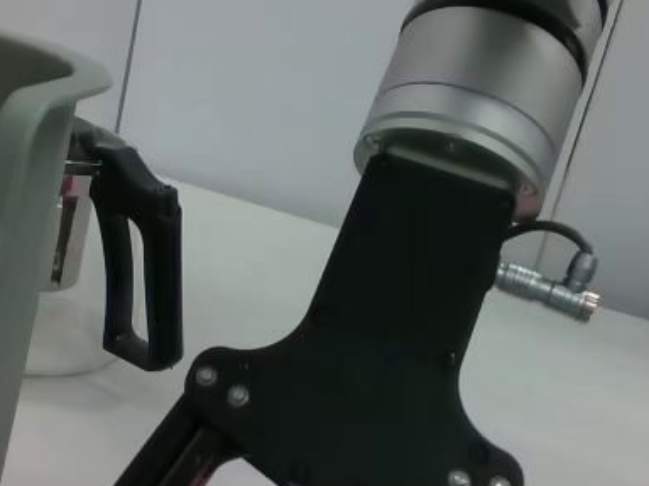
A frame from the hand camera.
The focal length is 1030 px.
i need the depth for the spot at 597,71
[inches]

32.5 inches

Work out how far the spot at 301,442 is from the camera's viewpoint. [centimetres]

24.9 centimetres

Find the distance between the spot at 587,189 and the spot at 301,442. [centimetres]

64.4 centimetres

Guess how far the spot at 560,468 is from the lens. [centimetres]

55.3 centimetres

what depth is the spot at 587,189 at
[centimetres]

84.9 centimetres

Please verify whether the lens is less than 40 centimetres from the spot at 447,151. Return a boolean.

True

